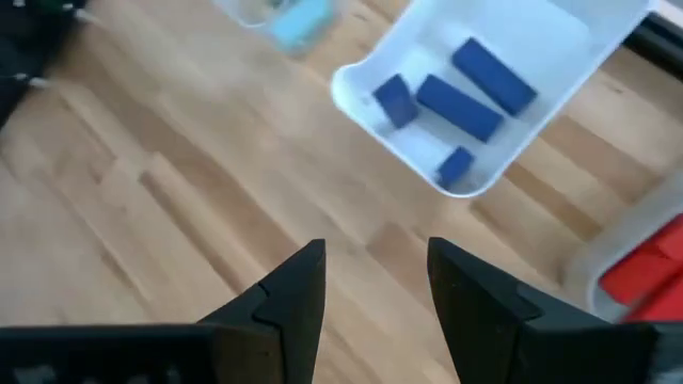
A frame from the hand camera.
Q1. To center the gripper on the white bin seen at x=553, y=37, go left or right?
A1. Right, that's it.

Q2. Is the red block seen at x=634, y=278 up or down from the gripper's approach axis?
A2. In the gripper frame, pointing straight at the red block seen at x=634, y=278 requires the gripper to move down.

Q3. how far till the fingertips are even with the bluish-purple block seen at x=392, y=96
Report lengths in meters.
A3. 0.164 meters ahead.

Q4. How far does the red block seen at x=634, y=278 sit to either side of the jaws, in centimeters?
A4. About 20.4 centimeters to the right, I think.

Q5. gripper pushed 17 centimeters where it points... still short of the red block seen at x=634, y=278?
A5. no

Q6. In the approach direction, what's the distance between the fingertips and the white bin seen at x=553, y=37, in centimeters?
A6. About 22.6 centimeters, forward only.

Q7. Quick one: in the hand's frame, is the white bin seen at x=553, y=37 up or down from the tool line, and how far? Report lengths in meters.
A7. The up/down move of the end effector in its own frame that lines it up with the white bin seen at x=553, y=37 is 0.077 meters up.

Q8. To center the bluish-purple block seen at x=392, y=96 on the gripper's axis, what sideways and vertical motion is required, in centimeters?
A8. It's 2.1 centimeters to the right and 3.3 centimeters up.

